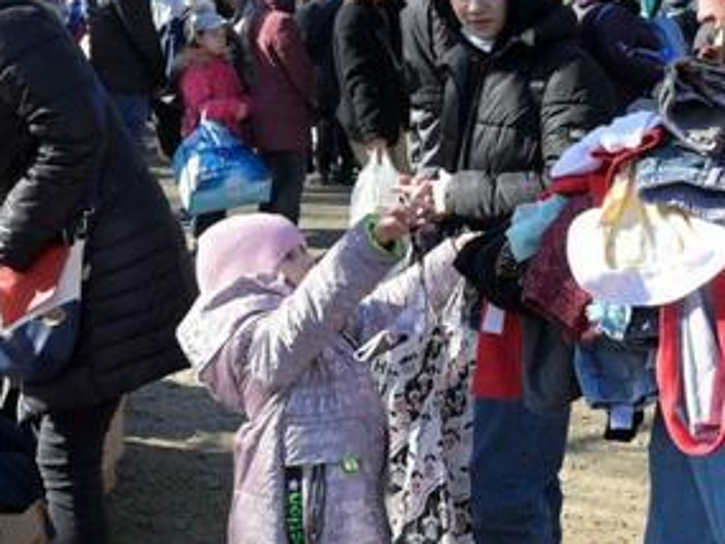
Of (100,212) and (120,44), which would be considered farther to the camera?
(120,44)

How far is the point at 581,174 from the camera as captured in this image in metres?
2.56

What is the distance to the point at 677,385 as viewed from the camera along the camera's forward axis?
2.42m

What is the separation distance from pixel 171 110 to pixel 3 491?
9421 mm

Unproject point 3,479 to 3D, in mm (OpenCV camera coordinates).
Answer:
(-783, 452, 3596)

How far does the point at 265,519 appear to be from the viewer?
3.00m

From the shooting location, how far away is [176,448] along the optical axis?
5.70 meters

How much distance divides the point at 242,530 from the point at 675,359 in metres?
0.95

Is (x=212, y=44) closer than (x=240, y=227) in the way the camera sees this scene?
No

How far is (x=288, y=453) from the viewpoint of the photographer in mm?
3005

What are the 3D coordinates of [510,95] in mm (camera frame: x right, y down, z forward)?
(295, -356, 3353)

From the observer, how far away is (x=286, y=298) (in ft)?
9.97

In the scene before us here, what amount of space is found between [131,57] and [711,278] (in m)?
6.51

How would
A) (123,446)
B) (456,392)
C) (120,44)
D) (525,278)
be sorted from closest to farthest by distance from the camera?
(525,278) < (456,392) < (123,446) < (120,44)

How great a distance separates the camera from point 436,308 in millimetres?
3159

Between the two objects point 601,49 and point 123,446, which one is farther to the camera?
point 123,446

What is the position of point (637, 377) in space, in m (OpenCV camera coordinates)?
(0.42, 0.16, 2.59)

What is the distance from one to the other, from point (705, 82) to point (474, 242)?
0.58 metres

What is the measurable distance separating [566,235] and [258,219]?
0.74 metres

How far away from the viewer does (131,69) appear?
28.1 ft

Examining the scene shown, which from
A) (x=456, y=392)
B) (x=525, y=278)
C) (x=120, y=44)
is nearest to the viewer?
(x=525, y=278)

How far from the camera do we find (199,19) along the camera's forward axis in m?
9.95

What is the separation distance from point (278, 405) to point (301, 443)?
80 mm
